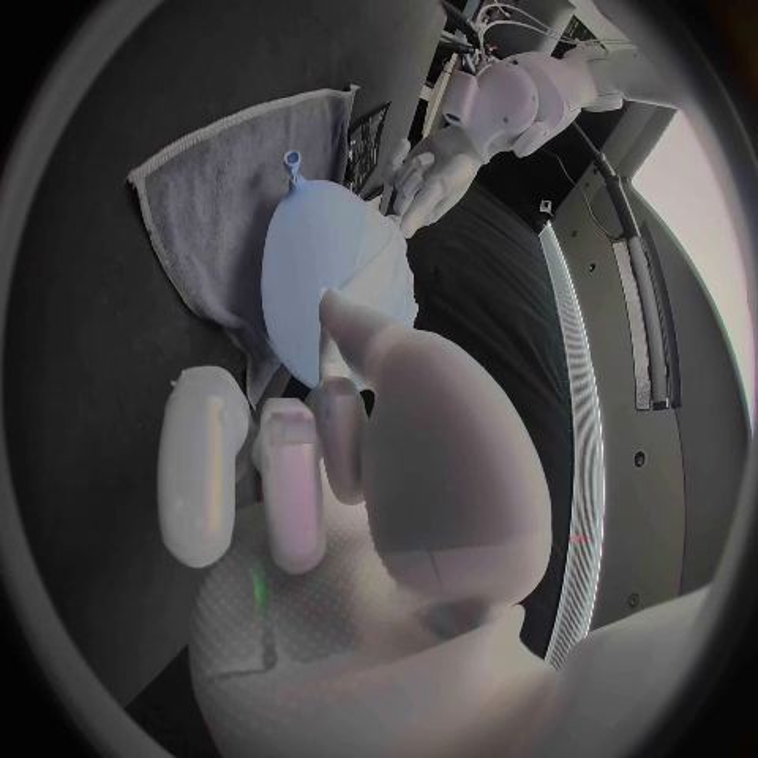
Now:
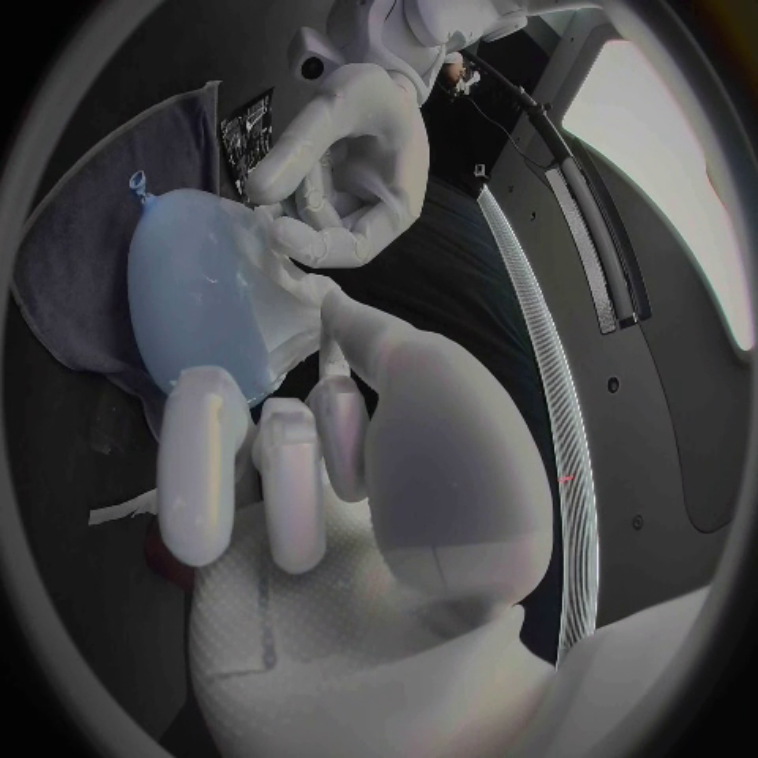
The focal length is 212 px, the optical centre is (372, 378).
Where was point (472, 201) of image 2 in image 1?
[534, 235]
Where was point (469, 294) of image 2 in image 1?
[519, 330]
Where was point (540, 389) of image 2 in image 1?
[570, 442]
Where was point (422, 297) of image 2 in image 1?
[475, 321]
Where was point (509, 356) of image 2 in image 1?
[546, 400]
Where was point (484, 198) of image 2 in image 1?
[546, 235]
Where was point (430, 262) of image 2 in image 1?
[487, 289]
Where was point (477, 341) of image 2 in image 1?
[519, 378]
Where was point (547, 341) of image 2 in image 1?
[584, 397]
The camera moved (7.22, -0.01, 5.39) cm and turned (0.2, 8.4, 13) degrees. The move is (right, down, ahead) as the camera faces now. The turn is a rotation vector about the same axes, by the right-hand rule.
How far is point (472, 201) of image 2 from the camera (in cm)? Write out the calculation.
Same point in image 1: (534, 235)
Lens distortion: too large to triangulate
Estimated depth ~ 203.2 cm
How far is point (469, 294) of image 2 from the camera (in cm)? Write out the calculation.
Same point in image 1: (519, 330)
Lens distortion: too large to triangulate
Estimated depth ~ 130.1 cm
